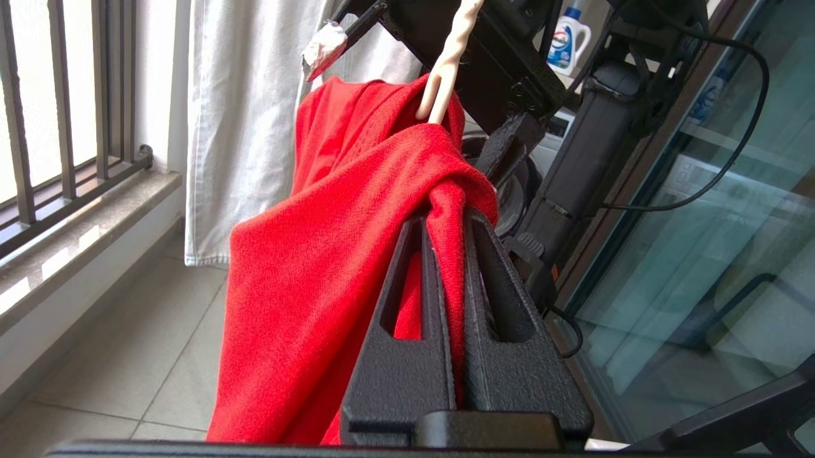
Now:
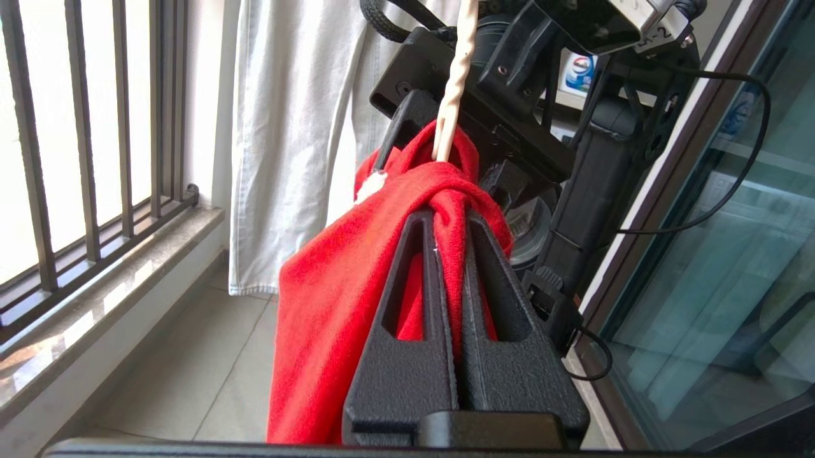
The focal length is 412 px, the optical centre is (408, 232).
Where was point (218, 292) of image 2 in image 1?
[174, 261]
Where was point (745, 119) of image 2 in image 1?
[713, 104]
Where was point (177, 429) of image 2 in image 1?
[127, 403]
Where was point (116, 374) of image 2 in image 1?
[58, 348]
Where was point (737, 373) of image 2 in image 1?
[688, 349]
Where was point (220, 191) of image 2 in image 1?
[177, 154]
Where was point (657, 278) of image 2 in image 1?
[620, 258]
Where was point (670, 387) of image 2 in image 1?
[626, 362]
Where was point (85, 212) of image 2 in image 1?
[15, 170]
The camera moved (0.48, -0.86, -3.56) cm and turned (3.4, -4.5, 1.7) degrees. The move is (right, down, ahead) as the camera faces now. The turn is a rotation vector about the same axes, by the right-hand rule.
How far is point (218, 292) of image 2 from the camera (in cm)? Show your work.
Same point in image 1: (174, 261)
Lens distortion: small
Corrected for the turn = (174, 261) rotated by (-3.4, 4.5, -1.7) degrees = (215, 290)
Disparity in x = 215 − 218 = -3 px, too small to triangulate
Depth by eye ≈ 139.8 cm
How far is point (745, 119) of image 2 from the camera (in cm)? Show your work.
Same point in image 1: (713, 104)
Lens distortion: small
Corrected for the turn = (713, 104) rotated by (-3.4, 4.5, -1.7) degrees = (756, 113)
Disparity in x = 756 − 745 = 11 px
Pixels from centre = 756 − 408 = 348 px
Depth = (focal length × move right − pixels from centre × move ahead) ÷ disparity = (412 × 0.48 − 348 × (-3.56)) ÷ 11 = (197.76 − (-1238.88)) ÷ 11 = 1436.64 ÷ 11 = 130.6 cm
